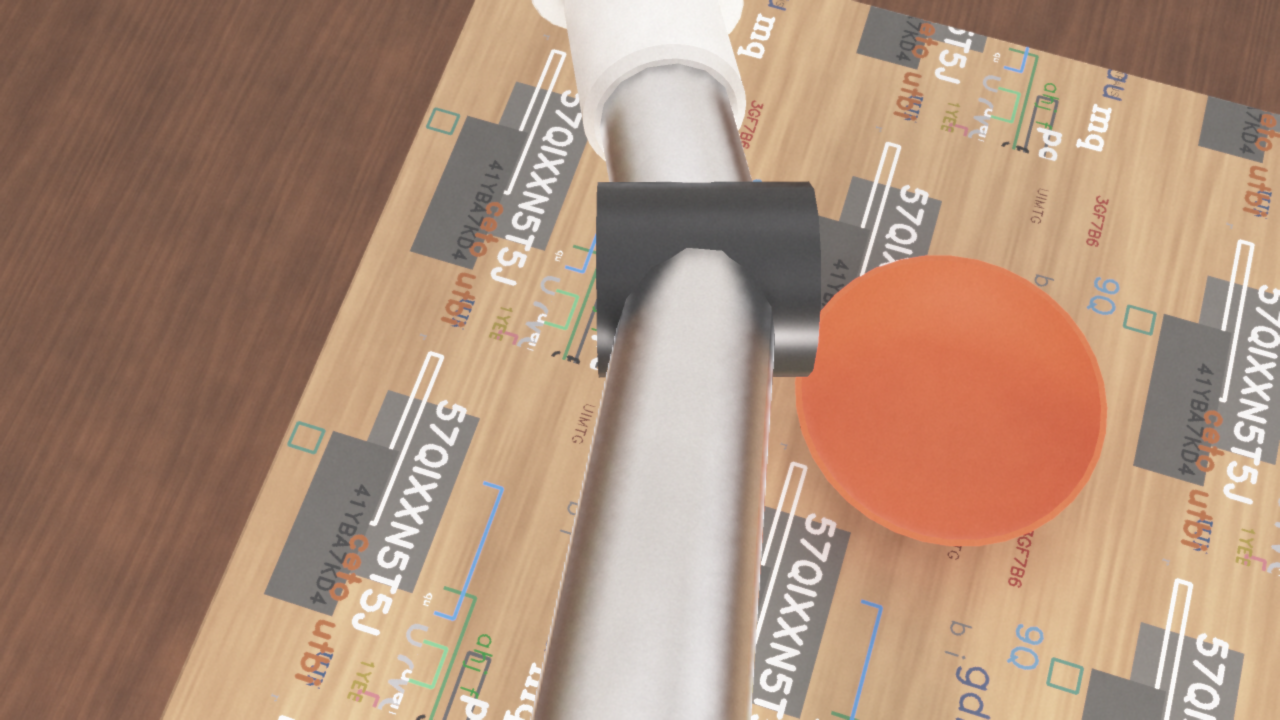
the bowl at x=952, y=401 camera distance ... 0.741 m
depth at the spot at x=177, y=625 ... 1.375 m
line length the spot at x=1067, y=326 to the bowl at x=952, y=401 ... 0.067 m
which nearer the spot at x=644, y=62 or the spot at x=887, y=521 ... The spot at x=644, y=62
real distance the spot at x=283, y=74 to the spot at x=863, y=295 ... 1.044 m
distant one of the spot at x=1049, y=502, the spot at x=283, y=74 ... The spot at x=283, y=74
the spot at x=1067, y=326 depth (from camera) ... 0.720 m
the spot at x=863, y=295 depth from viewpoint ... 0.734 m
